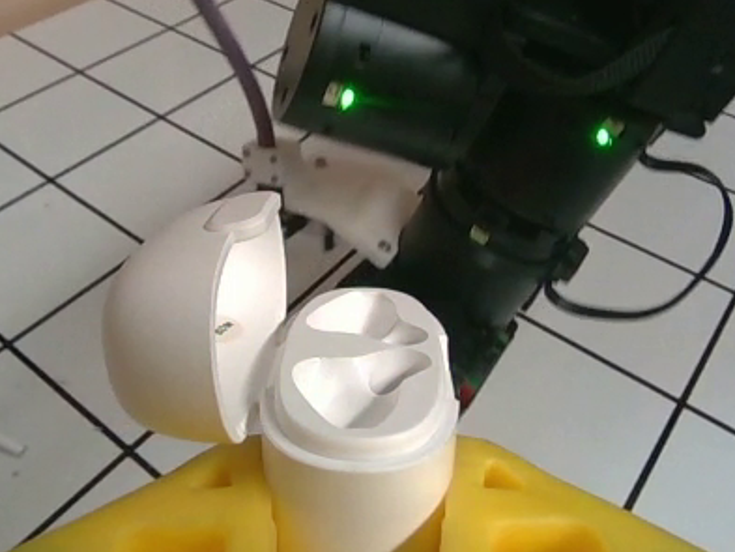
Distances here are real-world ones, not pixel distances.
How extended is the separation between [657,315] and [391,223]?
212 mm

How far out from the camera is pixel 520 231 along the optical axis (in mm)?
264

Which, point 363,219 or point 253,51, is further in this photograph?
point 253,51

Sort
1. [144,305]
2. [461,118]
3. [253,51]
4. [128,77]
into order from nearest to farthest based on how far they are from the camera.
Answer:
[144,305] < [461,118] < [128,77] < [253,51]

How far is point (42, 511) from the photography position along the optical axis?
33.4cm

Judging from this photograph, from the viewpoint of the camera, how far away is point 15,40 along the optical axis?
61.5 centimetres

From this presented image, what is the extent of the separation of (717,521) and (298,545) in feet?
1.099

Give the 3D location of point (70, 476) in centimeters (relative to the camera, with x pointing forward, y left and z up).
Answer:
(34.7, 13.9, -9.3)

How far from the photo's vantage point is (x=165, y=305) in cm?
7.1

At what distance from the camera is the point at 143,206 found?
0.478 meters

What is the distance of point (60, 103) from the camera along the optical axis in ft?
1.815

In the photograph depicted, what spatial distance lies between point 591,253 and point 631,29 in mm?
280

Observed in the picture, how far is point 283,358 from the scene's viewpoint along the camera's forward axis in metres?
0.084

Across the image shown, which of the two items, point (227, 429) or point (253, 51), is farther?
point (253, 51)

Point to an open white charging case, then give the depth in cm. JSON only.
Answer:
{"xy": [350, 466], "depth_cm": 7.1}

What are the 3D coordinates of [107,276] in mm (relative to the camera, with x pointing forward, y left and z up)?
(435, 155, 0)

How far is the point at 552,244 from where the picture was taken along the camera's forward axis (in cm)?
27.0

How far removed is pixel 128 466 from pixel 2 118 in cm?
32.0
